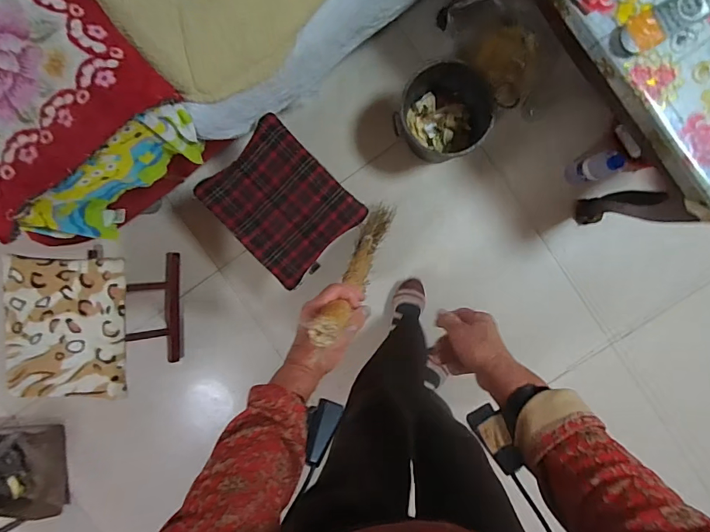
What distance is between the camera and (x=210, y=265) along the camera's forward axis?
4.363 feet

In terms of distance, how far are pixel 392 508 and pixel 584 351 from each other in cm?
80.5

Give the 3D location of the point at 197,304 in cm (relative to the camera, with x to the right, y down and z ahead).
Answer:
(-47.7, 11.8, 134.6)

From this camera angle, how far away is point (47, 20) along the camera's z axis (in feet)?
2.38

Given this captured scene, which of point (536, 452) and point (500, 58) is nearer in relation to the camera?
point (536, 452)

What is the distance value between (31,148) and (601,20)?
3.085 ft

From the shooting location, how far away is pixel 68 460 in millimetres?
1455

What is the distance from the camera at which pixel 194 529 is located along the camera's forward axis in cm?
36.4

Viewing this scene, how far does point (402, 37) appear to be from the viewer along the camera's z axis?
3.775 feet

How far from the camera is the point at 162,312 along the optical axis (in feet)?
4.39

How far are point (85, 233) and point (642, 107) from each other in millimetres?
1079

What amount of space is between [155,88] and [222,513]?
70.3cm

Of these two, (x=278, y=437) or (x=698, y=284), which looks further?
(x=698, y=284)

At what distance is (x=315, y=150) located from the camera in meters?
1.23

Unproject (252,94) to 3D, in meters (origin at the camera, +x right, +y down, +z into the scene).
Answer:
(-0.214, -0.360, 0.925)

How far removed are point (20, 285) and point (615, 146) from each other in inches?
58.16

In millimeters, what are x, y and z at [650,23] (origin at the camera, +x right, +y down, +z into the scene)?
(440, -362, 633)

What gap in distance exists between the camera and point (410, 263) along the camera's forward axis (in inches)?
46.94

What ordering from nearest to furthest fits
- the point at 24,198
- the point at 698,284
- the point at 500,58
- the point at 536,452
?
1. the point at 536,452
2. the point at 24,198
3. the point at 500,58
4. the point at 698,284

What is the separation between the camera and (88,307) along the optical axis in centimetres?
104.1

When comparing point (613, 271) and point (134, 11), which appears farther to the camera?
point (613, 271)

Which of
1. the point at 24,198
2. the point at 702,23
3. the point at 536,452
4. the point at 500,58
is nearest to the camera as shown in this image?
the point at 536,452

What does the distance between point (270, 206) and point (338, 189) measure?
0.16 m
